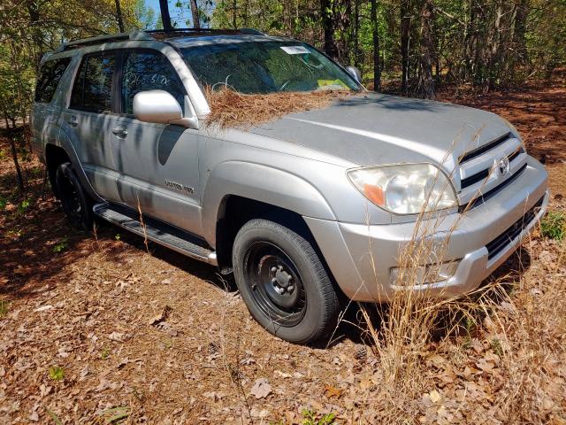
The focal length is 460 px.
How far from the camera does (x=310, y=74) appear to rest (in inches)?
158

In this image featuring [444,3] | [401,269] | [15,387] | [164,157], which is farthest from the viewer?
[444,3]

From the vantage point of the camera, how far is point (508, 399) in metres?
2.20

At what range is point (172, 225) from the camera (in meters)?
3.76

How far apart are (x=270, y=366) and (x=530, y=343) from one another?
146 centimetres

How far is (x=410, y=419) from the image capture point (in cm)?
222

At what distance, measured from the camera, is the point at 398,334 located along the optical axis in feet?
7.74

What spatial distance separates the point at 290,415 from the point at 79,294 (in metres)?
2.30

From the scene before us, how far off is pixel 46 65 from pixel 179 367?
165 inches

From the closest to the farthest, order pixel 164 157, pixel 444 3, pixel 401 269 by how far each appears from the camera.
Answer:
1. pixel 401 269
2. pixel 164 157
3. pixel 444 3

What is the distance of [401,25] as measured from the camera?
11766mm

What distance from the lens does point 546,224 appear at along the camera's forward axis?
3.94 metres

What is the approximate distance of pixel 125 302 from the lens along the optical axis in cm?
373

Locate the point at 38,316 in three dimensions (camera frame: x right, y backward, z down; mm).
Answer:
(-1920, -3639, 816)

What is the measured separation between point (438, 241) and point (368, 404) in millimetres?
923

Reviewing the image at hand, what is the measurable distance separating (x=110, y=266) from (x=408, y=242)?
9.95ft

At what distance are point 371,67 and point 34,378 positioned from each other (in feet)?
61.4

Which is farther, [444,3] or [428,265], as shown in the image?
[444,3]

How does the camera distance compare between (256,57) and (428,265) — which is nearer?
(428,265)

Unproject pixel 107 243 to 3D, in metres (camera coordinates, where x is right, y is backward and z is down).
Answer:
(-1.84, -4.85, 0.33)

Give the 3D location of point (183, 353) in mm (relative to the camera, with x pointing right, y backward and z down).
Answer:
(-652, -3035, 924)

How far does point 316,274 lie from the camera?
262 centimetres

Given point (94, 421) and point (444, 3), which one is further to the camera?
point (444, 3)
